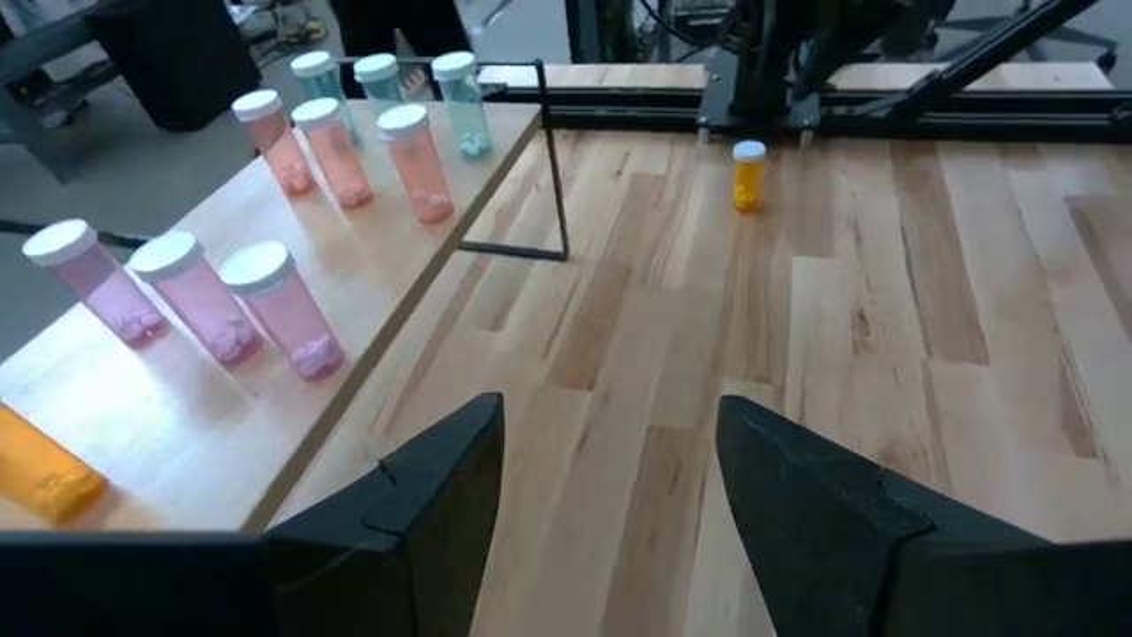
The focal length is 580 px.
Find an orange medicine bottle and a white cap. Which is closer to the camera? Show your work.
Orange medicine bottle: pixel (749, 153), depth: about 50.3 cm
White cap: pixel (257, 268), depth: about 21.6 cm
Depths: 21.6 < 50.3
Closer: white cap
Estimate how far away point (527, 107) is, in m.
0.416
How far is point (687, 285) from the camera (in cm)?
47.8
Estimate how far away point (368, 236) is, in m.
0.324
